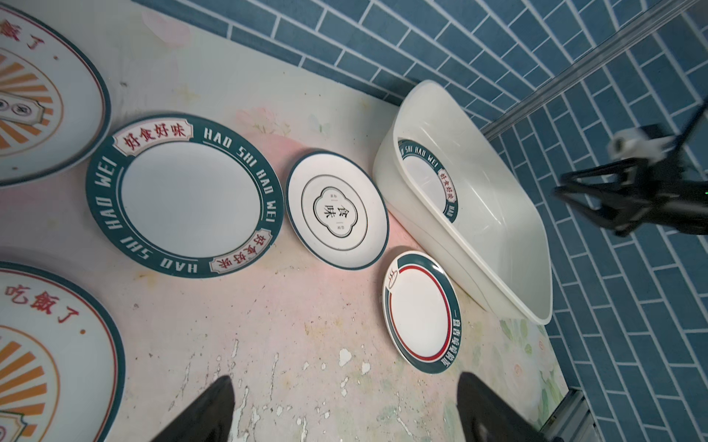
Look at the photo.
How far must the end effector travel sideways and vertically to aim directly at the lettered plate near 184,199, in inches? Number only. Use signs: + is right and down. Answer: [-6.9, 0.0]
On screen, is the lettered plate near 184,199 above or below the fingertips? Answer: above
